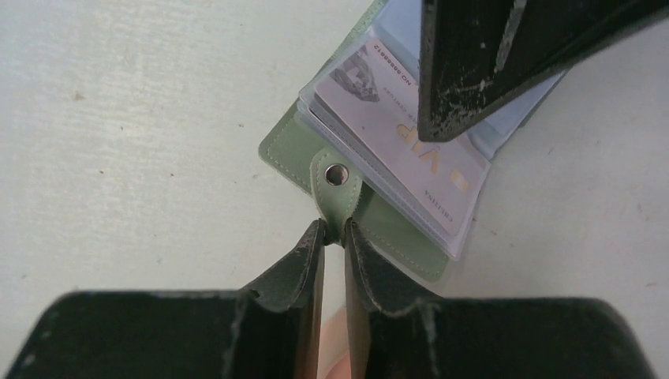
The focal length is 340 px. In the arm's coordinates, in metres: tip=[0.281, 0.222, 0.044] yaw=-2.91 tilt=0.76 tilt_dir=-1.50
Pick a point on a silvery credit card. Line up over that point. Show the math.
Silvery credit card: pixel (365, 92)
Spot straight below the gripper: (324, 212)
Offset right in the image ≈ 0.015 m
Offset up in the image ≈ 0.058 m
Image right, in the arm's axes = (cos(yaw), sin(yaw)) = (cos(-2.91), sin(-2.91)) = (-0.973, -0.230)
Image up, in the arm's axes = (-sin(yaw), cos(yaw)) = (0.230, -0.973)
Move = offset right × image right + offset up × image up = 0.015 × (-0.973, -0.230) + 0.058 × (0.230, -0.973) = (-0.001, -0.060) m
New position = tip + move = (0.281, 0.222) + (-0.001, -0.060) = (0.280, 0.162) m
Distance to move = √((-0.001)² + (-0.060)²) = 0.060 m
Lined up before the move (within 0.02 m)? 0.060 ≥ 0.02, so no
